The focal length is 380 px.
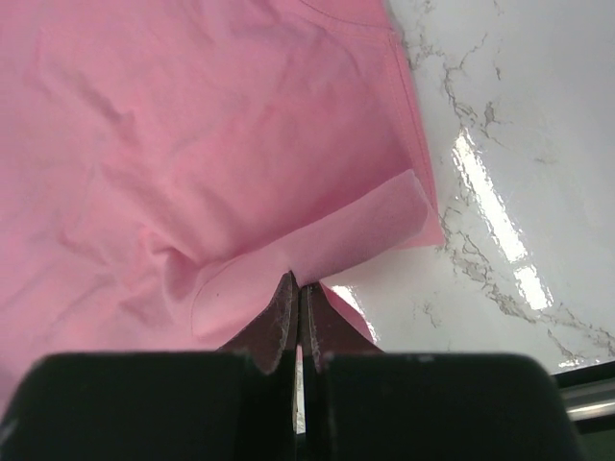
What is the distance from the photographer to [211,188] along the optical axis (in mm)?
280

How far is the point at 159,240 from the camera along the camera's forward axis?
307 mm

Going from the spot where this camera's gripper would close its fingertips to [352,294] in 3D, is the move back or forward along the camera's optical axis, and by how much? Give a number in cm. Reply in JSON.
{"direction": "forward", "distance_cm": 12.2}

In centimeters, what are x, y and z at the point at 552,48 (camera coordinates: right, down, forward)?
(13.0, -9.6, 19.6)

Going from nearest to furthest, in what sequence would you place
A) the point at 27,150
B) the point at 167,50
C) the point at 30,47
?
1. the point at 167,50
2. the point at 30,47
3. the point at 27,150

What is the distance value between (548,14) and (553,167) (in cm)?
7.9

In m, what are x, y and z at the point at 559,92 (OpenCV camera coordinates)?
(0.137, -0.075, 0.200)

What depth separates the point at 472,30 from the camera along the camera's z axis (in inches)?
8.03

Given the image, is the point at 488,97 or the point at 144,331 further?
the point at 144,331

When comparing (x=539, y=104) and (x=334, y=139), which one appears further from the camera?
(x=334, y=139)

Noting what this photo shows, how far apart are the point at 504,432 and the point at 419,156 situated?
0.217 metres

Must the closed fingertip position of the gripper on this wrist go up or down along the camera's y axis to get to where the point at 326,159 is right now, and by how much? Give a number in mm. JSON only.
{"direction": "up", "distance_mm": 68}

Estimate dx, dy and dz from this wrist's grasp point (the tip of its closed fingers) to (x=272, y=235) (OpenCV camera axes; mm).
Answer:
(-24, -17, 139)

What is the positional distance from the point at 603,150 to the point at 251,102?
209 millimetres

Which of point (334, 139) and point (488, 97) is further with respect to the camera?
point (334, 139)

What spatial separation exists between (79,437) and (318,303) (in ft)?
0.269

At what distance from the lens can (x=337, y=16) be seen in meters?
0.222

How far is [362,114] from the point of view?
0.234 meters

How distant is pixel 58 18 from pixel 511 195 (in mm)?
343

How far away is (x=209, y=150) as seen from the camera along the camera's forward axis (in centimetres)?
27.2

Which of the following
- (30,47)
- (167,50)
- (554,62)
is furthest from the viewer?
(30,47)

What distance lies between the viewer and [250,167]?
0.266m

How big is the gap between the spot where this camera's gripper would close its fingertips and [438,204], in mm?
126

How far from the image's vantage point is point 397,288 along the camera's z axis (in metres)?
0.258

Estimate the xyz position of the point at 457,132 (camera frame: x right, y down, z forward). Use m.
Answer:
(0.089, -0.058, 0.220)

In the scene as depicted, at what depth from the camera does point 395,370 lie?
0.033 m

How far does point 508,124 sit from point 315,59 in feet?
0.395
